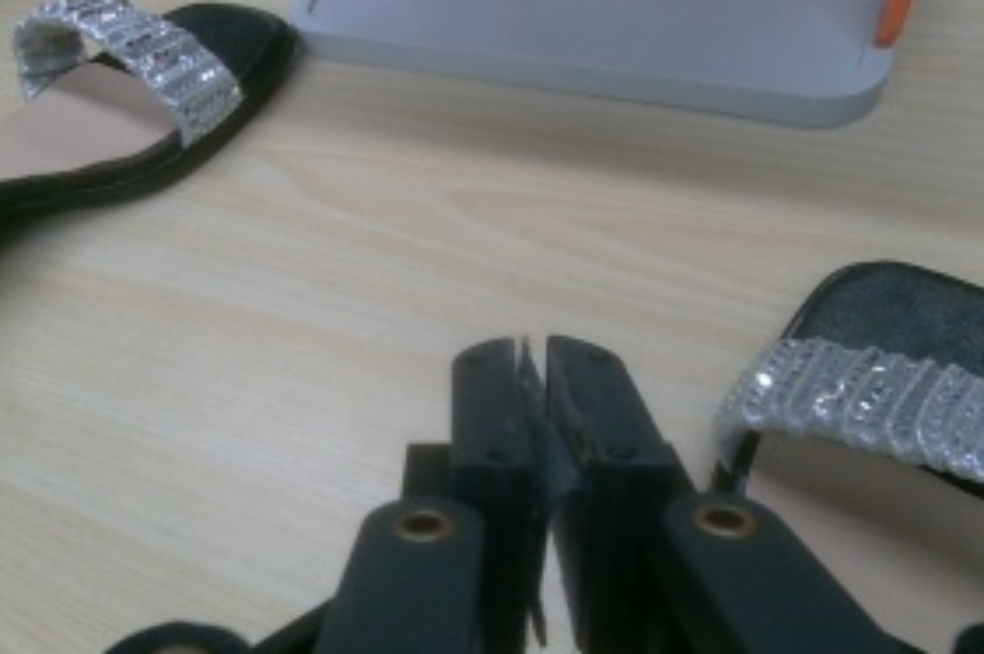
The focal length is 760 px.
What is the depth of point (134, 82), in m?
0.312
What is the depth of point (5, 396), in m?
0.251
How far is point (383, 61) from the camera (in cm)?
31.5
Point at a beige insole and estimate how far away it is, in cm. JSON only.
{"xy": [99, 117], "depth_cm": 30.2}
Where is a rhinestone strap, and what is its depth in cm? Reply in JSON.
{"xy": [159, 54], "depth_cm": 28.6}
